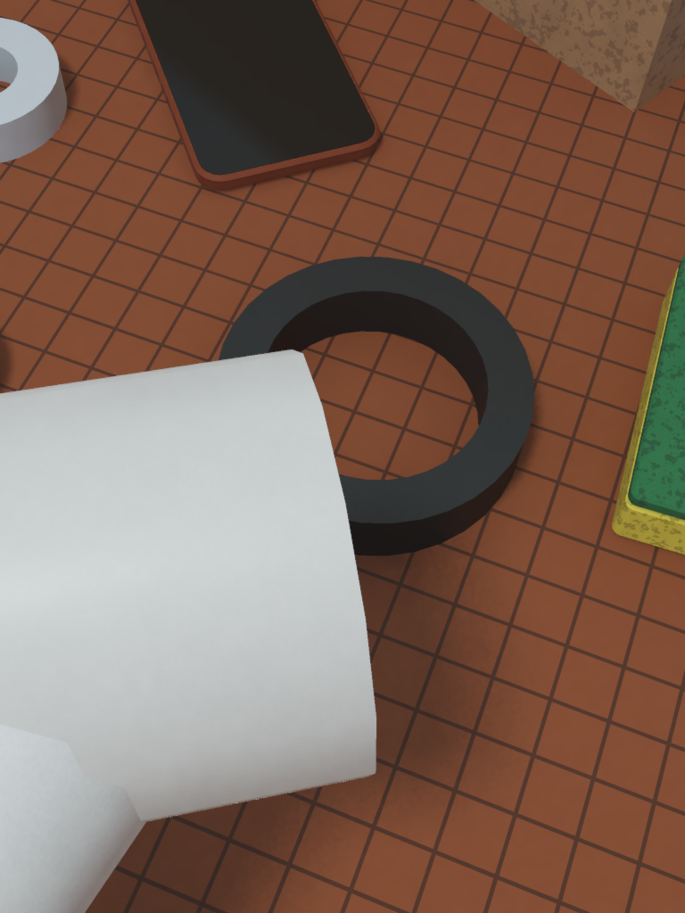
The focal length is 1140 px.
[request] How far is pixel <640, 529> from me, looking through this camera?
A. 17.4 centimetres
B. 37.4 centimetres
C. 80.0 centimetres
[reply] B
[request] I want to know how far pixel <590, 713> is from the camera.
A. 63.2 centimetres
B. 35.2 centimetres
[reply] B
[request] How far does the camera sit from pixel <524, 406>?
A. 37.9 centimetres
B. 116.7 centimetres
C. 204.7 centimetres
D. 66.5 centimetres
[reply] A
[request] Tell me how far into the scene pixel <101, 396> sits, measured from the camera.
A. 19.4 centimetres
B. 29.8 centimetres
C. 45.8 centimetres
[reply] A
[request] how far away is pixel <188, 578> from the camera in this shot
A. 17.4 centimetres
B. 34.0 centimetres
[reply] A
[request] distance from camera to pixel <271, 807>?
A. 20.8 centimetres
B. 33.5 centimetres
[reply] B
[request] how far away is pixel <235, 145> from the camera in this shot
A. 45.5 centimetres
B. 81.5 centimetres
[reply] A
